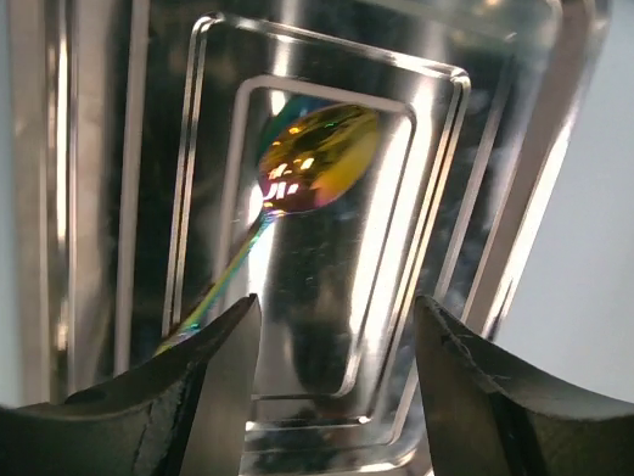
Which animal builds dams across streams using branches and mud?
The beaver
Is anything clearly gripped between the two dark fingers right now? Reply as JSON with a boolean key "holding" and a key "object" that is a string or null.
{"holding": false, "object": null}
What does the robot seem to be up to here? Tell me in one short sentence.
It seems to be picking up or putting down a shiny spoon in a metal tray.
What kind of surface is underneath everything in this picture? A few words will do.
A plain, pale bluish-white surface.
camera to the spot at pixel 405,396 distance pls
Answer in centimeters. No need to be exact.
31cm.
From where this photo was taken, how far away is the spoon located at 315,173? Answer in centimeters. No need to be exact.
21cm.
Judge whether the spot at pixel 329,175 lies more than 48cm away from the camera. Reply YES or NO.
NO.
